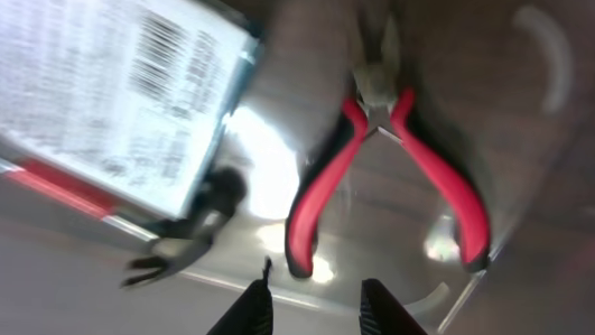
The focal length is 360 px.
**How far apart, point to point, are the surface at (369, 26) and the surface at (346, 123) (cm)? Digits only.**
3.6

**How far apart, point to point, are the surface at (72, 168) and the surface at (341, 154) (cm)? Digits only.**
9.8

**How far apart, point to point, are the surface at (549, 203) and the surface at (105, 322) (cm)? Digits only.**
23.7

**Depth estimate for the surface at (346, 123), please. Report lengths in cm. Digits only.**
14.0

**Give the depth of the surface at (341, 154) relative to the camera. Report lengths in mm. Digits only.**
143

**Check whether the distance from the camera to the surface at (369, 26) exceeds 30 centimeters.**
no

